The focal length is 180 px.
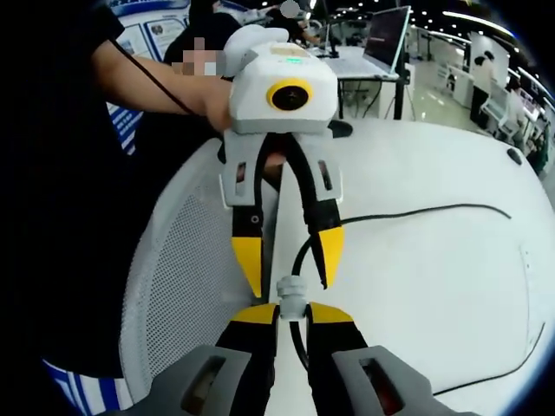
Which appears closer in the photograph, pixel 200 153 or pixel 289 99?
pixel 289 99

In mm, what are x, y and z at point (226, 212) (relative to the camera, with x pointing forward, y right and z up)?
(270, -89, 4)

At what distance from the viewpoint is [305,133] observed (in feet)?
0.461

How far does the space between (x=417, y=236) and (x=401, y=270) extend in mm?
69

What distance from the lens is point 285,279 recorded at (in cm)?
12.3

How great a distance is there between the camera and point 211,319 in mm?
212

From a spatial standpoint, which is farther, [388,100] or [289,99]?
[388,100]

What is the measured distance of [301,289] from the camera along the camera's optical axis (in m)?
0.118

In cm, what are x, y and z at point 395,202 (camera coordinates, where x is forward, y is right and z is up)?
(28.8, 19.7, 2.3)

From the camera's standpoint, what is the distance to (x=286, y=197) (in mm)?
346

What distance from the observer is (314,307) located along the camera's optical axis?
0.327 ft

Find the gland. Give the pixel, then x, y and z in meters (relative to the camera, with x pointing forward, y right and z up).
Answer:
(292, 295), at (0.115, 0.005, -0.054)

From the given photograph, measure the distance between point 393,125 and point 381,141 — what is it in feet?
0.377

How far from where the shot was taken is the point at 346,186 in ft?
1.086

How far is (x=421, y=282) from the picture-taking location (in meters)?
0.203

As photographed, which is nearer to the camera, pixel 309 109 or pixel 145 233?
pixel 309 109

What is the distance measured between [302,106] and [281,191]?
0.253m

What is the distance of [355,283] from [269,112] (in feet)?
0.764
